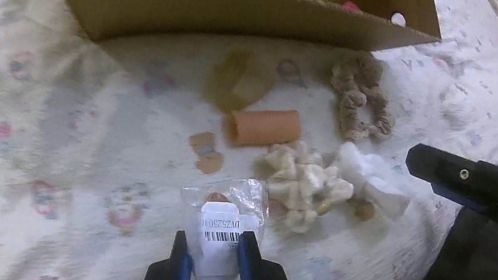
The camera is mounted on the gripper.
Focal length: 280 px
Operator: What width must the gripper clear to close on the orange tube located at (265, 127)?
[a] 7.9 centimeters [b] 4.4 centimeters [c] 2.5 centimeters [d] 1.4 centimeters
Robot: c
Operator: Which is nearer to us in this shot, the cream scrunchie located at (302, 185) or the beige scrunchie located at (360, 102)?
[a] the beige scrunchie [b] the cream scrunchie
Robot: b
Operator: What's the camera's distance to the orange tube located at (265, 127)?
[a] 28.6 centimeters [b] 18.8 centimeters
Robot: b
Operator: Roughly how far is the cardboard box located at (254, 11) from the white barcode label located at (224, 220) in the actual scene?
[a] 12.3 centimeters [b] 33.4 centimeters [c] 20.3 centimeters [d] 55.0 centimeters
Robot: a
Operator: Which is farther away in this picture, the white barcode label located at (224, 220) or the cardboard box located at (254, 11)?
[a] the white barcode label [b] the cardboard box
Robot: b
